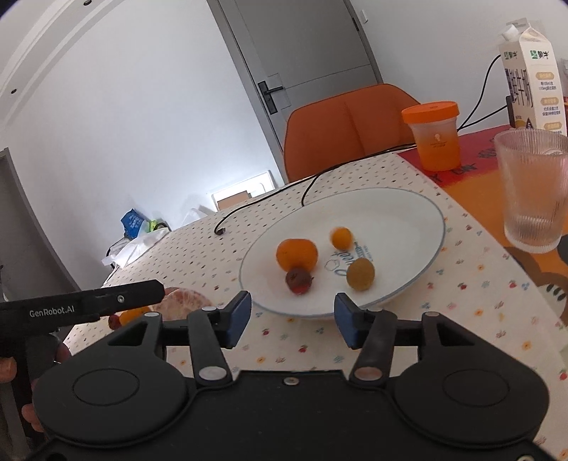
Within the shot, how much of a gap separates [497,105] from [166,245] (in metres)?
1.08

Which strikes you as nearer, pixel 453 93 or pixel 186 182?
pixel 453 93

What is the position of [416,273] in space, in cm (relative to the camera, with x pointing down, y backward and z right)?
(2.7, -17.3, 8.9)

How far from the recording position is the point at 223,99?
5.211 feet

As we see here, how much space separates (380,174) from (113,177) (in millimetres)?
2152

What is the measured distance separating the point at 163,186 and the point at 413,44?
1904 millimetres

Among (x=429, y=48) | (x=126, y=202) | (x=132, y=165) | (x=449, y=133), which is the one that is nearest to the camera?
(x=449, y=133)

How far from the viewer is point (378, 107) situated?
2.367ft

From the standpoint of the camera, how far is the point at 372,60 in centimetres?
144.0

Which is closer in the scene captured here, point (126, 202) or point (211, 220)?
point (211, 220)

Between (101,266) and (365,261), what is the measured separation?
2.84 meters

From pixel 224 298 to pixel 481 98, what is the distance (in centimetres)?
101.1

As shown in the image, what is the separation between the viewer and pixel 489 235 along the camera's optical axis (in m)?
0.21

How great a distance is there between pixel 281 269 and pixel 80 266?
3.00m

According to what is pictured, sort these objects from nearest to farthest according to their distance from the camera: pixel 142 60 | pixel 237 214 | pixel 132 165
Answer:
pixel 237 214
pixel 142 60
pixel 132 165

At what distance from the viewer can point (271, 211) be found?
49.8 centimetres

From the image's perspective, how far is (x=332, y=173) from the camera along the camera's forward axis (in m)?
0.56

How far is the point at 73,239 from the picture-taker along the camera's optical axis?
205.1cm

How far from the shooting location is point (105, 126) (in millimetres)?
1599

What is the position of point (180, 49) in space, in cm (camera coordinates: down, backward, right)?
(-129.7, -139.1, -77.5)

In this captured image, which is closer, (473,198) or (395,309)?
(395,309)

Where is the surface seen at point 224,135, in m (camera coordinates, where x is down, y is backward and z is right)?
(-0.686, -1.710, -0.463)

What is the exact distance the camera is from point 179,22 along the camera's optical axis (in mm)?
1287
